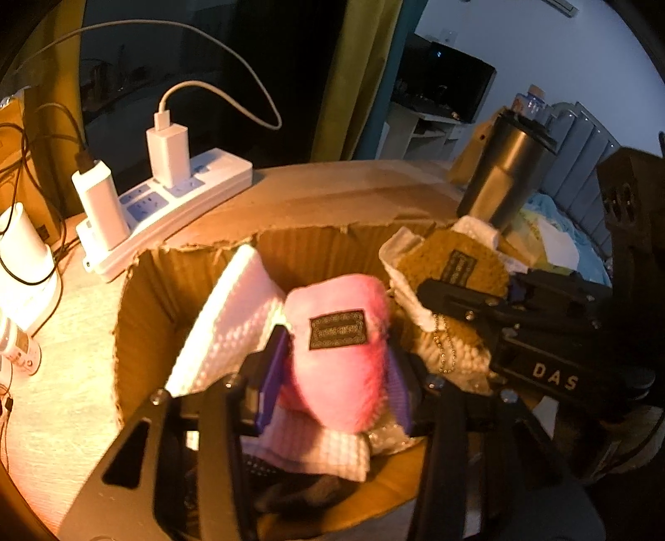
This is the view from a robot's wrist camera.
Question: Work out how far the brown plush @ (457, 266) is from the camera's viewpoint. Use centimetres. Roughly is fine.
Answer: 14 cm.

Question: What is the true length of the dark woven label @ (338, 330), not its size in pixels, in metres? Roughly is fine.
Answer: 0.02 m.

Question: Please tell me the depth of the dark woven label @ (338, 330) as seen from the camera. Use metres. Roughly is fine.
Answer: 0.10 m.

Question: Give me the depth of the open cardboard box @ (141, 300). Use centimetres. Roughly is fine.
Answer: 10 cm.

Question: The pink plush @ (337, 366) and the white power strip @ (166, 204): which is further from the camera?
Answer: The white power strip.

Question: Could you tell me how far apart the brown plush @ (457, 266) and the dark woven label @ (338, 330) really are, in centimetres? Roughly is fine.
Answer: 8 cm.

